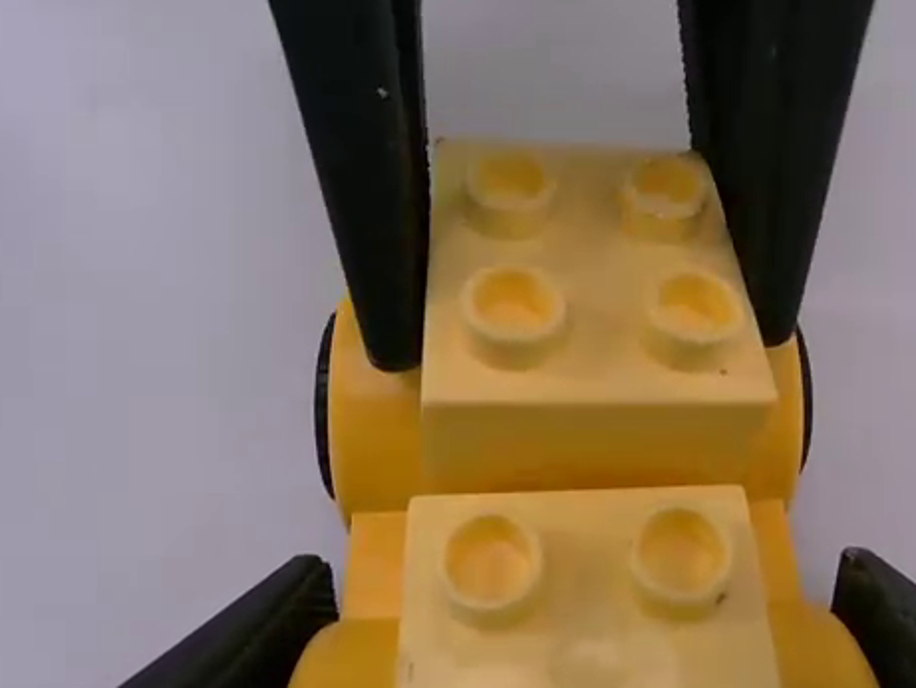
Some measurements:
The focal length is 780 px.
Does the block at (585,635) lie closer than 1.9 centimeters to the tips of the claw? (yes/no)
No.
